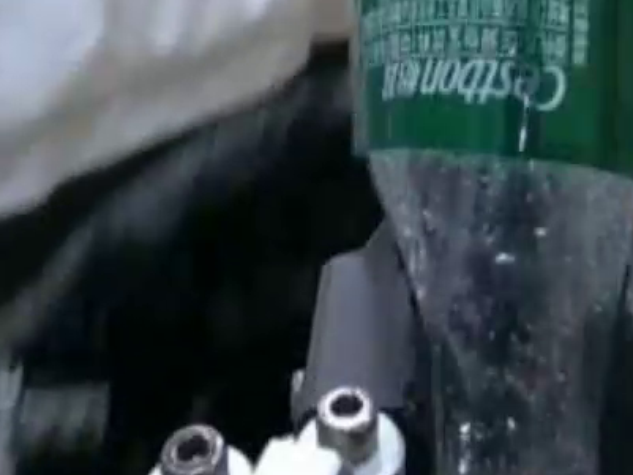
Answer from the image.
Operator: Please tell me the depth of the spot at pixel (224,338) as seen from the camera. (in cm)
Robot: It's roughly 26.3 cm from the lens.
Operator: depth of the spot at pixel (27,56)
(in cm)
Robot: 64.7 cm from the camera.
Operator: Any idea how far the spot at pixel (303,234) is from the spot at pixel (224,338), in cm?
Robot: It's about 3.8 cm.
